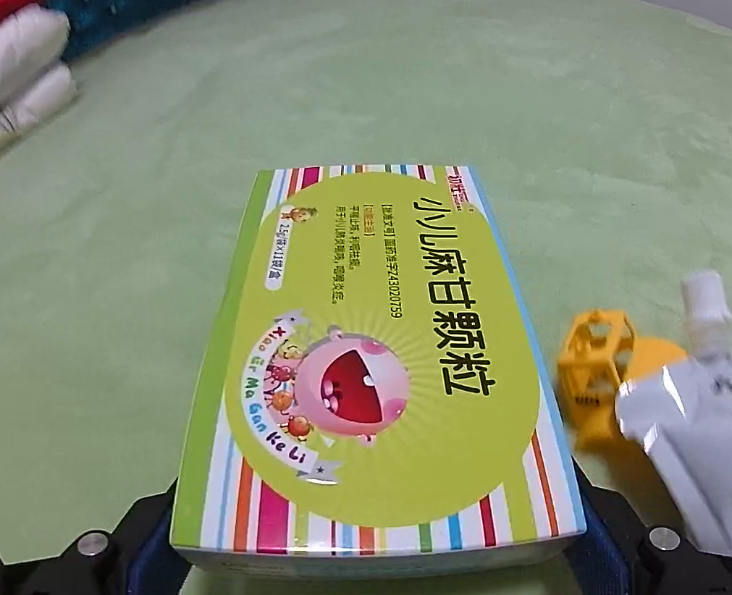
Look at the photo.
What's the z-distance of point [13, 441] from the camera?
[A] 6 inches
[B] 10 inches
[A] 6 inches
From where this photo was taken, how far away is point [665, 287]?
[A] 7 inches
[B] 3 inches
[A] 7 inches
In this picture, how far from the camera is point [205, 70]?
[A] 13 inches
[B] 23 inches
[B] 23 inches
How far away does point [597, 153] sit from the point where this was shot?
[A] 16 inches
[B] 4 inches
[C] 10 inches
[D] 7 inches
[C] 10 inches
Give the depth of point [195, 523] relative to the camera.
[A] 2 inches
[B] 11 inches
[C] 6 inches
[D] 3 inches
[D] 3 inches
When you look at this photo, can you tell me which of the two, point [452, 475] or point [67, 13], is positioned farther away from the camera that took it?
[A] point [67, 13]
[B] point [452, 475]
[A] point [67, 13]
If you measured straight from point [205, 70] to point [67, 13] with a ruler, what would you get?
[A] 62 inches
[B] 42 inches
[B] 42 inches
